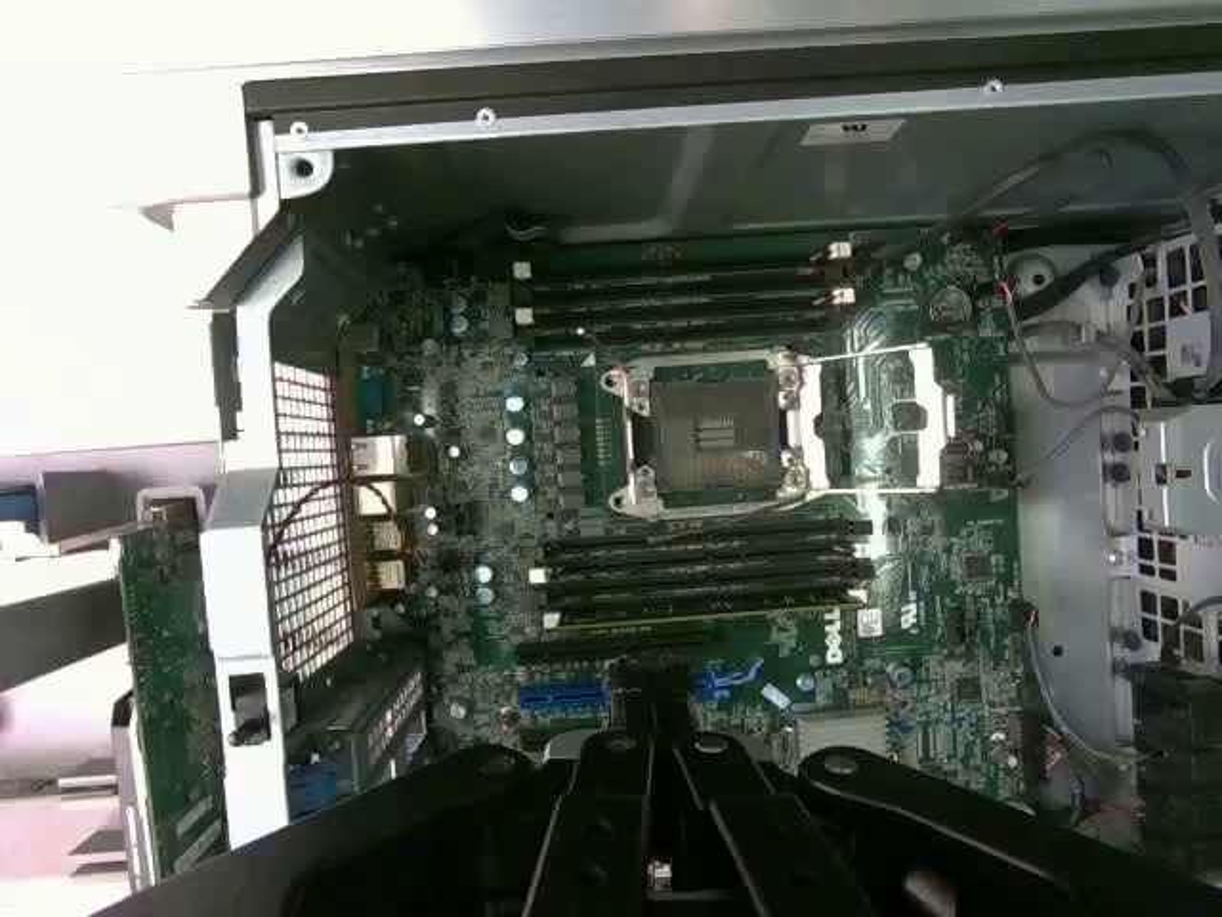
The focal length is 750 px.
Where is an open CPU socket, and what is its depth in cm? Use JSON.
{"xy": [711, 430], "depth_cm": 34.9}
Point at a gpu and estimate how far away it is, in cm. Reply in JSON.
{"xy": [165, 698], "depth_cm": 30.2}
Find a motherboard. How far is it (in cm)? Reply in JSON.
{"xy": [726, 575], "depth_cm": 35.1}
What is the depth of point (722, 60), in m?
0.20
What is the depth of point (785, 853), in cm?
7.8
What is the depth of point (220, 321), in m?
0.21
